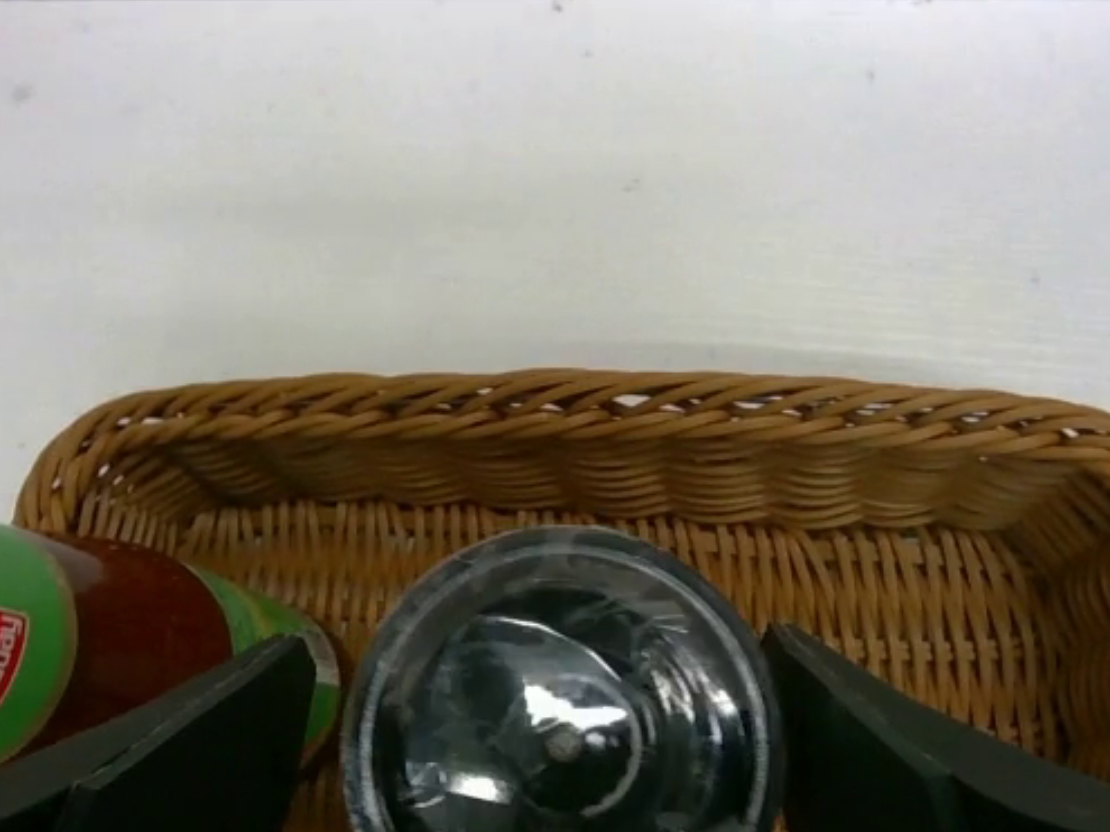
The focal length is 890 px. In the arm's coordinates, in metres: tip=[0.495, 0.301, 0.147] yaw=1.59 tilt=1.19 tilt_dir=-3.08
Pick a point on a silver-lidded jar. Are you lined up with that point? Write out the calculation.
Silver-lidded jar: at (559, 756)
Going straight down, the gripper lands at: (532, 651)
Gap right in the image ~ 0.007 m
Gap up in the image ~ -0.019 m
Image right, in the arm's axes = (cos(yaw), sin(yaw)) = (cos(1.59), sin(1.59)) = (-0.019, 1.000)
Image up, in the arm's axes = (-sin(yaw), cos(yaw)) = (-1.000, -0.019)
Move = gap right * image right + gap up * image up = 0.007 * (-0.019, 1.000) + (-0.019) * (-1.000, -0.019) = (0.019, 0.007) m
Goal = tip + move = (0.495, 0.301) + (0.019, 0.007) = (0.514, 0.308) m
Length of the move = sqrt(0.019**2 + 0.007**2) = 0.02025 m
Lined up (within 0.02 m)? 0.02025 >= 0.02, so no
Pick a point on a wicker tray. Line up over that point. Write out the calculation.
Wicker tray: at (584, 429)
Going straight down, the gripper lands at: (532, 651)
Gap right in the image ~ 0.004 m
Gap up in the image ~ 0.066 m
Image right, in the arm's axes = (cos(yaw), sin(yaw)) = (cos(1.59), sin(1.59)) = (-0.019, 1.000)
Image up, in the arm's axes = (-sin(yaw), cos(yaw)) = (-1.000, -0.019)
Move = gap right * image right + gap up * image up = 0.004 * (-0.019, 1.000) + 0.066 * (-1.000, -0.019) = (-0.066, 0.003) m
Goal = tip + move = (0.495, 0.301) + (-0.066, 0.003) = (0.429, 0.304) m
Length of the move = sqrt((-0.066)**2 + 0.003**2) = 0.066 m
Lined up to begin with (within 0.02 m)? 0.066 >= 0.02, so no
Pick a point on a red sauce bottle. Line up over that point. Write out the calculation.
Red sauce bottle: at (23, 655)
Going straight down, the gripper lands at: (532, 651)
Gap right in the image ~ -0.072 m
Gap up in the image ~ -0.003 m
Image right, in the arm's axes = (cos(yaw), sin(yaw)) = (cos(1.59), sin(1.59)) = (-0.019, 1.000)
Image up, in the arm's axes = (-sin(yaw), cos(yaw)) = (-1.000, -0.019)
Move = gap right * image right + gap up * image up = -0.072 * (-0.019, 1.000) + (-0.003) * (-1.000, -0.019) = (0.004, -0.072) m
Goal = tip + move = (0.495, 0.301) + (0.004, -0.072) = (0.499, 0.229) m
Length of the move = sqrt(0.004**2 + (-0.072)**2) = 0.072 m
Lined up to begin with (within 0.02 m)? 0.072 >= 0.02, so no
